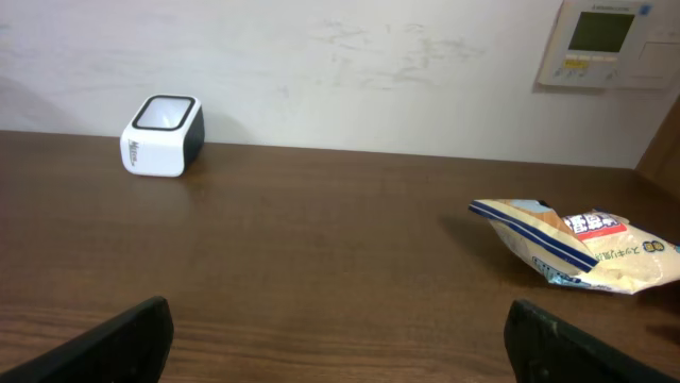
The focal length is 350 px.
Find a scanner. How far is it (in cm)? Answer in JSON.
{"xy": [163, 135], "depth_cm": 48.2}
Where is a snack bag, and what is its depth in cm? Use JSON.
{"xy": [579, 245], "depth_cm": 29.6}
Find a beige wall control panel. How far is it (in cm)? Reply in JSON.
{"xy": [602, 43], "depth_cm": 52.6}
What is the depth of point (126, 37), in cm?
55.3
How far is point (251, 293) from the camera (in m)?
0.322
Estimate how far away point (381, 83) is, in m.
0.580
